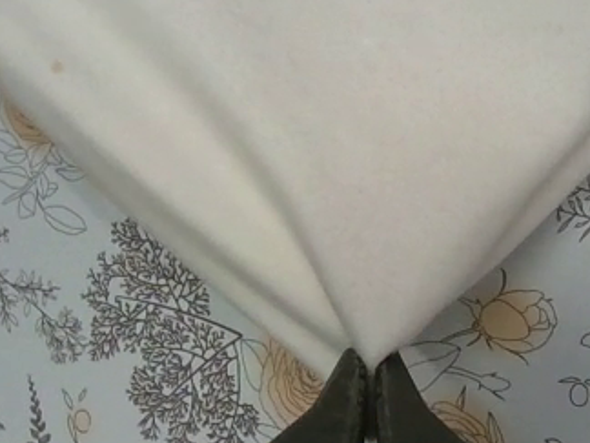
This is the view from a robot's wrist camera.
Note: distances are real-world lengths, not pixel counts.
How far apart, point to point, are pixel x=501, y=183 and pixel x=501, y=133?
roughly 0.5 inches
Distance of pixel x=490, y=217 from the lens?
roughly 5.9 inches
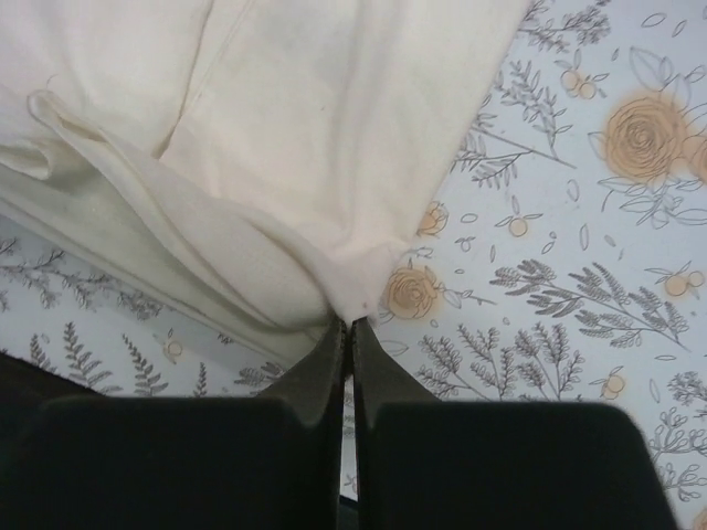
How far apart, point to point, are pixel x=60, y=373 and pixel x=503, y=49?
roughly 11.0 inches
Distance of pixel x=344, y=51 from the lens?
roughly 8.3 inches
